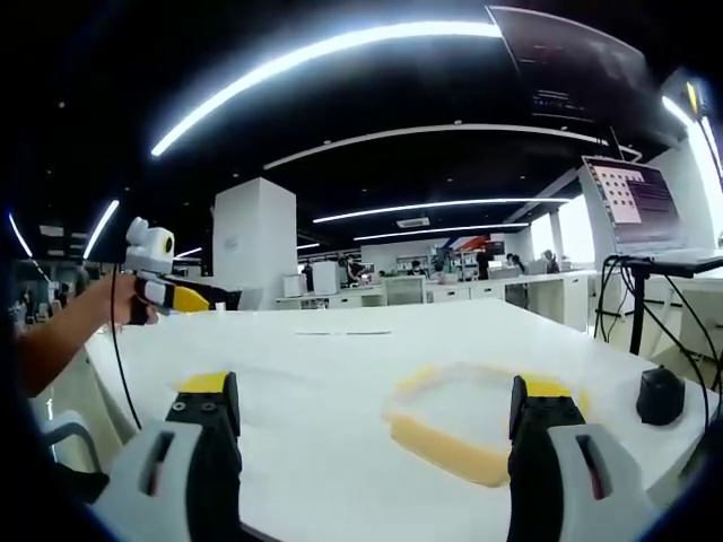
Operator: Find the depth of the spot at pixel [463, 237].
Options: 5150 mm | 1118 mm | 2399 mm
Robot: 5150 mm
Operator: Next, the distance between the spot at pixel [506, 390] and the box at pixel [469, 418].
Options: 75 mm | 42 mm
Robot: 75 mm
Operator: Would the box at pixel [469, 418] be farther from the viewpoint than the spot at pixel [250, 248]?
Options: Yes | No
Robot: No
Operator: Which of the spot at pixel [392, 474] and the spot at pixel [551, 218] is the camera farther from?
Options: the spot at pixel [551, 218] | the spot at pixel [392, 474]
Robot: the spot at pixel [551, 218]
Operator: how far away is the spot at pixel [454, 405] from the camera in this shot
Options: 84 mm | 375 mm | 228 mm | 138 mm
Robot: 228 mm
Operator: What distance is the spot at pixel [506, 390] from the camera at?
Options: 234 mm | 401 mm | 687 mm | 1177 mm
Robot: 234 mm
